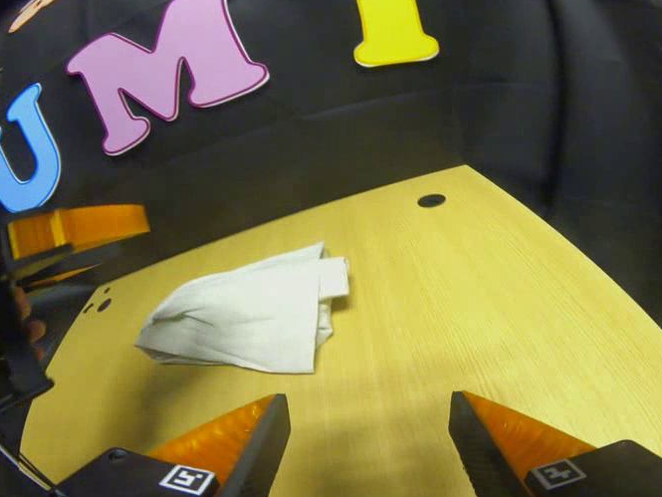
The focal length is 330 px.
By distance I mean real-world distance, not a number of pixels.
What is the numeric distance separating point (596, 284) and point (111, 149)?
0.87 meters

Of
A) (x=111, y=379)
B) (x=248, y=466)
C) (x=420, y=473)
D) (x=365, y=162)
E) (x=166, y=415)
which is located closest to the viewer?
(x=248, y=466)

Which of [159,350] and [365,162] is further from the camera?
[365,162]

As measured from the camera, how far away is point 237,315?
412mm

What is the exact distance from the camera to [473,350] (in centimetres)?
28.6

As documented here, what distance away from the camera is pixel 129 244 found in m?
0.73

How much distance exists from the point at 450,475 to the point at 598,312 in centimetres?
24.6

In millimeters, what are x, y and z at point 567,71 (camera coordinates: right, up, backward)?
(461, 421, -408)

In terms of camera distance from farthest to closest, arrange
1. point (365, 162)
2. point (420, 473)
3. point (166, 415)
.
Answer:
1. point (365, 162)
2. point (166, 415)
3. point (420, 473)

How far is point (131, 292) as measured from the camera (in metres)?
0.70

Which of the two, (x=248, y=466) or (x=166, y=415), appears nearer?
(x=248, y=466)

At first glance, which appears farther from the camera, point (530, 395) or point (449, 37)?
point (449, 37)

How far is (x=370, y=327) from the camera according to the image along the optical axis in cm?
36.9

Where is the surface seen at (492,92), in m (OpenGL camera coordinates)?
(0.340, 0.396, -0.552)

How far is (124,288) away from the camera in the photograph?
0.74 meters

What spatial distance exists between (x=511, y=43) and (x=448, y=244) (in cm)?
53.9

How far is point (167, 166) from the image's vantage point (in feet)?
1.98

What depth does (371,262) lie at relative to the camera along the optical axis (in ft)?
1.58

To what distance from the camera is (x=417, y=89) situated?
1.820ft

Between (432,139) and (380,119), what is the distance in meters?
0.13

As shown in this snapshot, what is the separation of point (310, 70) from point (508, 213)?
1.508 feet

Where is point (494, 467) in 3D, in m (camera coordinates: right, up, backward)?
(0.051, -0.080, -0.069)

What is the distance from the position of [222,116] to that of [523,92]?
2.060 feet
